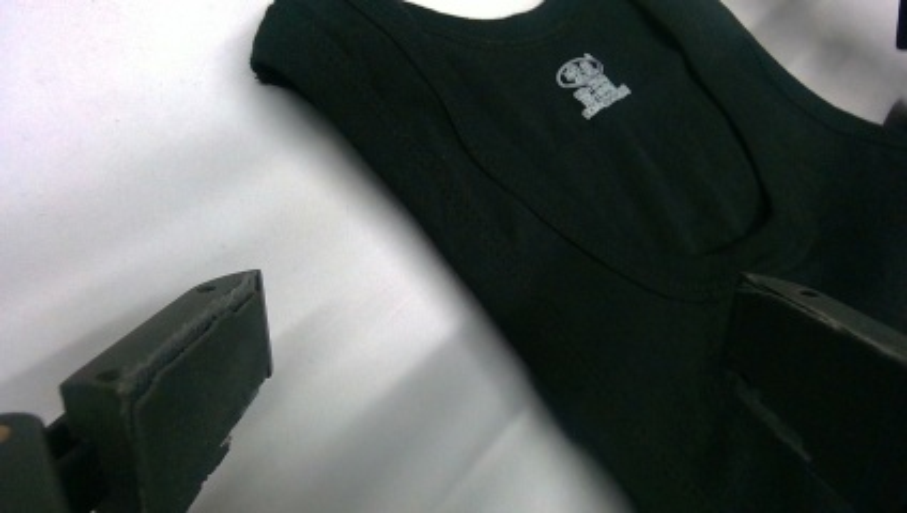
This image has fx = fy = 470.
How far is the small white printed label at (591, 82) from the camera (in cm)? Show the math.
Physical size ~ 2.3 cm
Endpoints: (573, 59), (608, 105)
Apparent size = sqrt((608 - 573)**2 + (105 - 59)**2) = 58 px
Distance = focal length * physical size / apparent size = 470 * 2.3 / 58 = 18.6 cm
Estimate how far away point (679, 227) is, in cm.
16.1
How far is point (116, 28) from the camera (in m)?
0.13
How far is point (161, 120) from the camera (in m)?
0.12
